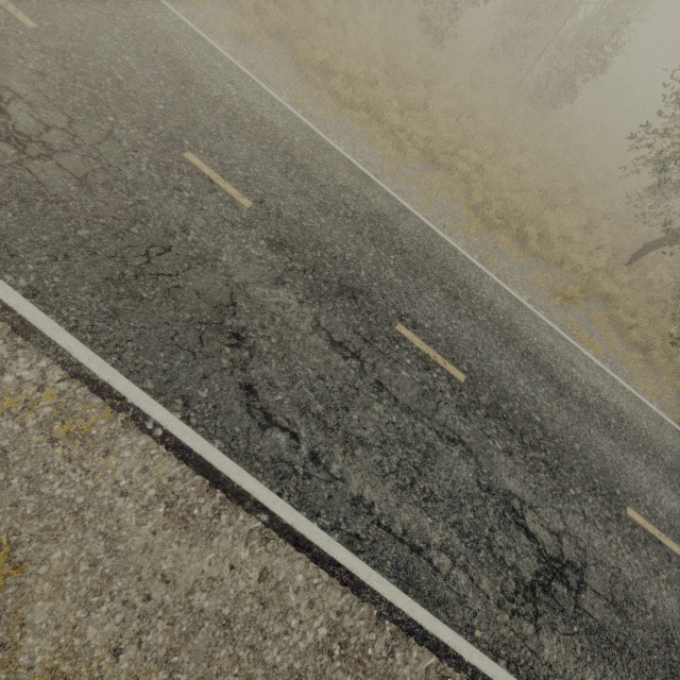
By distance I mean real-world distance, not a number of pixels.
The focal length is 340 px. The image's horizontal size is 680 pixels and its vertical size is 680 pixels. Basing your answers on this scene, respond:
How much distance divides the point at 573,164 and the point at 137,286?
63.1ft

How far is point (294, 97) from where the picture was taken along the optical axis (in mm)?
8883

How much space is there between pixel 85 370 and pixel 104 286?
119 cm

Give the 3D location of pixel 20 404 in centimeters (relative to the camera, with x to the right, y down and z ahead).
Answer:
(-361, 73, 385)

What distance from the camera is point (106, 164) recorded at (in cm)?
543

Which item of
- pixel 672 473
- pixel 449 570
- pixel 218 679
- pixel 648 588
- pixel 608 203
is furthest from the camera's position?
pixel 608 203

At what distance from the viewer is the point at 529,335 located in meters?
8.03

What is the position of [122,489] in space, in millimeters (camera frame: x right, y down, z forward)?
(-2470, 1697, 3865)

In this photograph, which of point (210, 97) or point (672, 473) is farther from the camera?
point (672, 473)

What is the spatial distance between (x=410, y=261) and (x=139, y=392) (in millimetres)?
5668

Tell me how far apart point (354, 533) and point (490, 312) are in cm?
562

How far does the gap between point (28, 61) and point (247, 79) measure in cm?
424

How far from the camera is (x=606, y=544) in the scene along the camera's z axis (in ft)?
19.6

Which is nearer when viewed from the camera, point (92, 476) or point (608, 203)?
point (92, 476)

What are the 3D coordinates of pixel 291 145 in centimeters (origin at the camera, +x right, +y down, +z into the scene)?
(-109, -440, 767)

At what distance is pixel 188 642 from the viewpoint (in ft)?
11.5

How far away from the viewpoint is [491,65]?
57.2 ft

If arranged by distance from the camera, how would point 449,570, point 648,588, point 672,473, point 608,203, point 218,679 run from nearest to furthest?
point 218,679 → point 449,570 → point 648,588 → point 672,473 → point 608,203

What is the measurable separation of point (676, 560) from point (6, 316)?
11.6 m

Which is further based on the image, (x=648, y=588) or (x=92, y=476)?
(x=648, y=588)

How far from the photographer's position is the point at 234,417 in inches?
178

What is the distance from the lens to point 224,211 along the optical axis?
5.94m

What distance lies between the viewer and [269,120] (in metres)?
7.77
